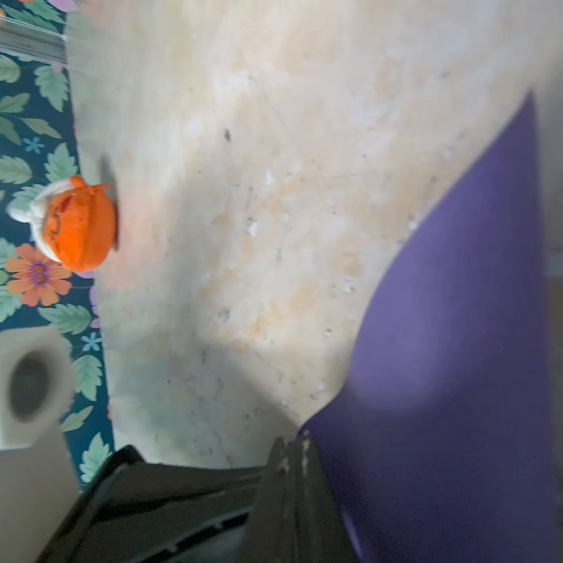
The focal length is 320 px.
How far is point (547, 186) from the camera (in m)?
0.062
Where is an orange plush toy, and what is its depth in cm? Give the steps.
Position in the image: (70, 214)
Edge pixels: (50, 184), (97, 266)
Size in pixels = sqrt((97 - 50)^2 + (266 - 184)^2) = 95 px
Actual size: about 9.5 cm
Depth = focal length * actual size / size in pixels = 320 * 9.5 / 95 = 32.0 cm
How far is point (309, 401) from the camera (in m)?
0.123
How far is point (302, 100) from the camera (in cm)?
11.2
